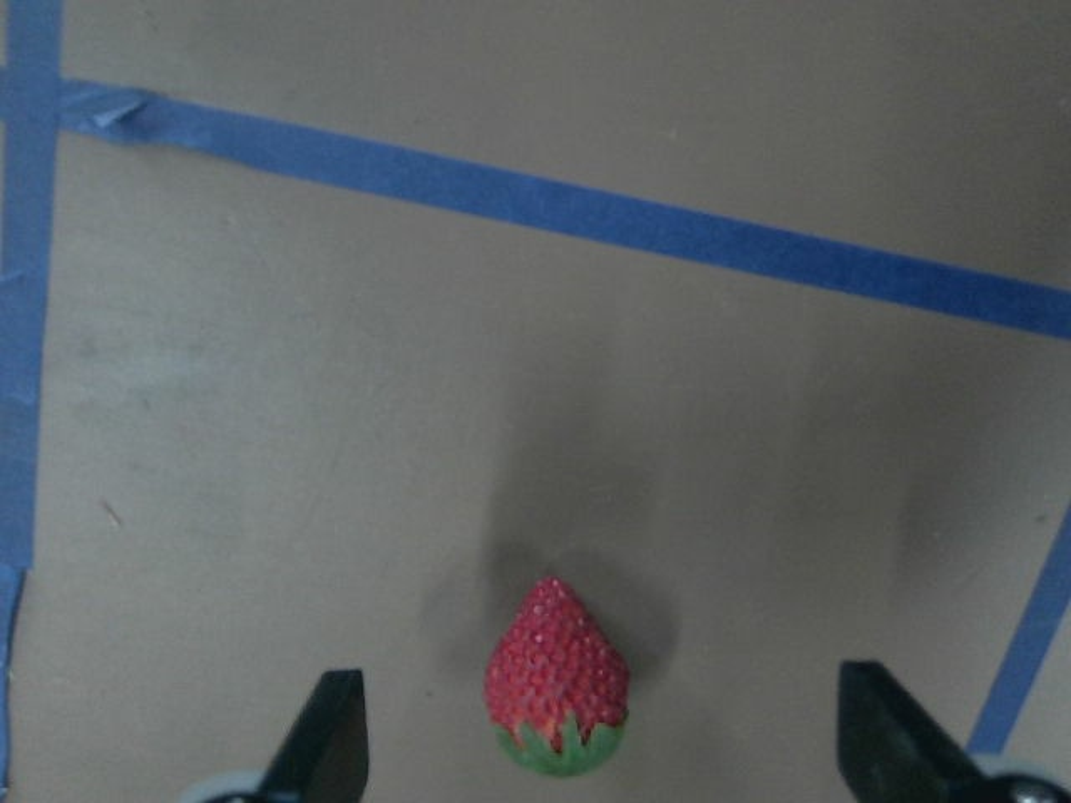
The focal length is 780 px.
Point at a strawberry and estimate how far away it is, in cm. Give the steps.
Position in the image: (556, 681)
Opposite edges: (509, 629), (603, 758)
Apparent size = sqrt((603 - 509)^2 + (758 - 629)^2) = 160 px
Real size ≈ 3.2 cm
Distance from the camera = focal length * real size / apparent size = 780 * 3.2 / 160 = 15.6 cm
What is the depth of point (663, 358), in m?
0.166
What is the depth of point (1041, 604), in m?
0.182
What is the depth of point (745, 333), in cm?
16.5
